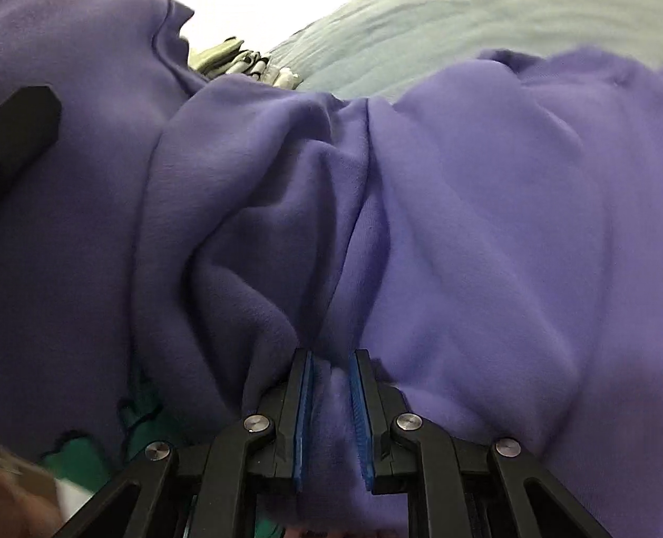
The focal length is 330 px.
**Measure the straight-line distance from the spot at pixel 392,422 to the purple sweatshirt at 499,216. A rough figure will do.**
about 8 cm

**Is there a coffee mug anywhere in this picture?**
No, there is no coffee mug in view.

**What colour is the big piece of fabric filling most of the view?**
Purple

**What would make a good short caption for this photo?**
Gripper reaching for a soft garment

